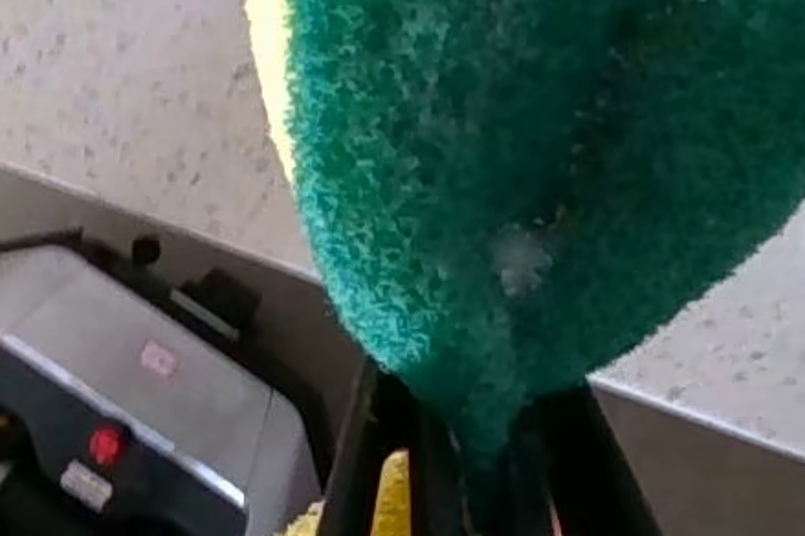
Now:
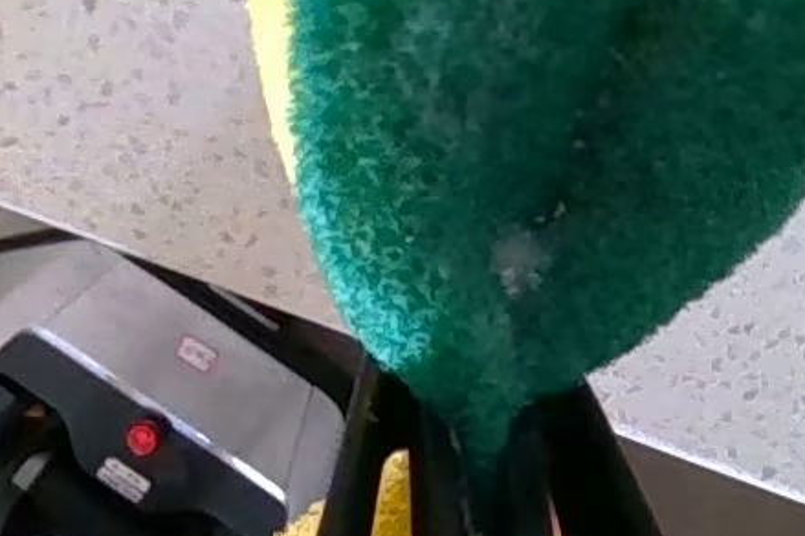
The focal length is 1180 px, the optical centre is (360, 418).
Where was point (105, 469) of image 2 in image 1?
[68, 473]
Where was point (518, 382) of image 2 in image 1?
on the gripper
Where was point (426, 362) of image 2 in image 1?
on the gripper
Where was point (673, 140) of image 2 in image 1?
on the gripper
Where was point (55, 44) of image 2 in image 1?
out of view
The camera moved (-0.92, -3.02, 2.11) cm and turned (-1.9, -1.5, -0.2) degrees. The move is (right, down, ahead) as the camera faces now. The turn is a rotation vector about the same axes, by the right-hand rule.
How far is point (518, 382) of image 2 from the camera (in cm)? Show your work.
In image 1: it moves with the camera, so can't triangulate
Estimated depth: about 10.8 cm
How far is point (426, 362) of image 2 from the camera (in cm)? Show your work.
In image 1: it moves with the camera, so can't triangulate
Estimated depth: about 10.4 cm
